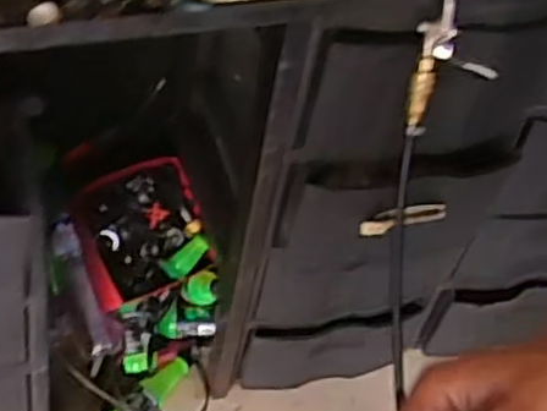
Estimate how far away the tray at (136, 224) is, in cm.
136.6
